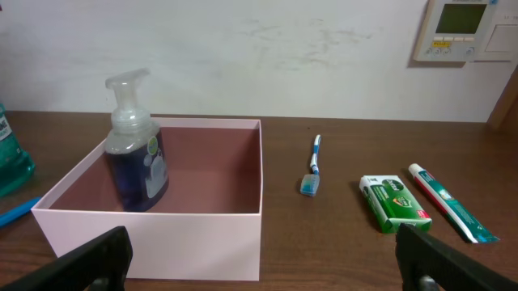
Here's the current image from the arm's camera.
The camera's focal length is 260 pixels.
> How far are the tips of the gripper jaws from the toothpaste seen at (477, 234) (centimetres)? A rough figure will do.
35 cm
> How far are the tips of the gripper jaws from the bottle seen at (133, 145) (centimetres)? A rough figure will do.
25 cm
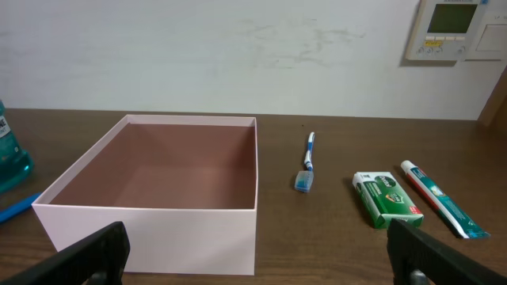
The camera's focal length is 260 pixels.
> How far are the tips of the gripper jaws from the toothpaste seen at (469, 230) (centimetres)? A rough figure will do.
35 cm
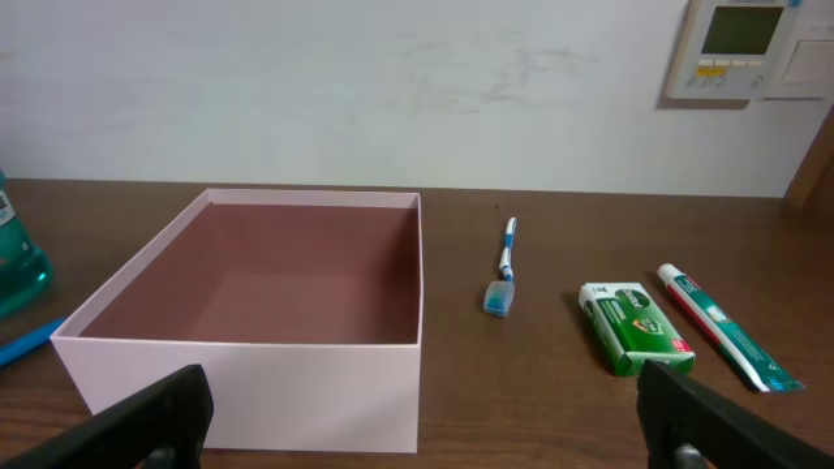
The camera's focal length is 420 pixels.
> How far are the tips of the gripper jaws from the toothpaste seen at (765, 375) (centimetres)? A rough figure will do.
34 cm
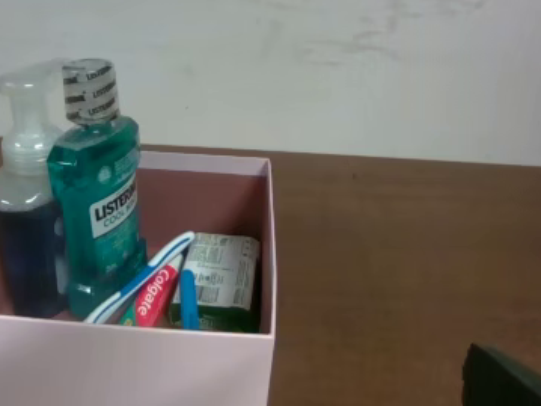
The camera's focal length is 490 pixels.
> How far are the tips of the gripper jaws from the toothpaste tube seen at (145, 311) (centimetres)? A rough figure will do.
25 cm
